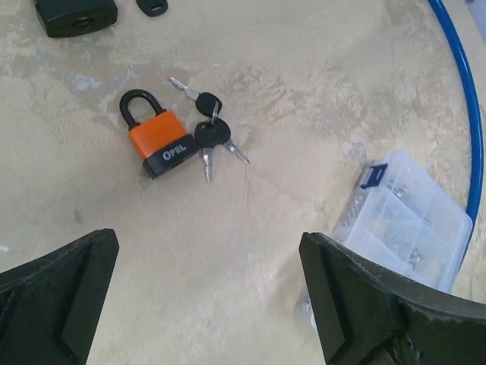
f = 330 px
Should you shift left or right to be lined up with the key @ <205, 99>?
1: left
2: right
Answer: 1: left
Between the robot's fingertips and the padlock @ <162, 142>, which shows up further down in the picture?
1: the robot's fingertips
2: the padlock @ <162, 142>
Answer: 1: the robot's fingertips
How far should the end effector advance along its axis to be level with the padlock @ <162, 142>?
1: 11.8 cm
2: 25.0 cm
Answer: 1: 11.8 cm
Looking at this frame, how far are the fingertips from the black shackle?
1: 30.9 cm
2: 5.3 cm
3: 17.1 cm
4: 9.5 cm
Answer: 3: 17.1 cm
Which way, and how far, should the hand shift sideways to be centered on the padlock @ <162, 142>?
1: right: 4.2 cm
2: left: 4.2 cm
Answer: 2: left: 4.2 cm
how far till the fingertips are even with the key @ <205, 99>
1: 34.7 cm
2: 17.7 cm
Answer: 2: 17.7 cm
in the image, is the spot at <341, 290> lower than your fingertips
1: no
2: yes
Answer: 2: yes
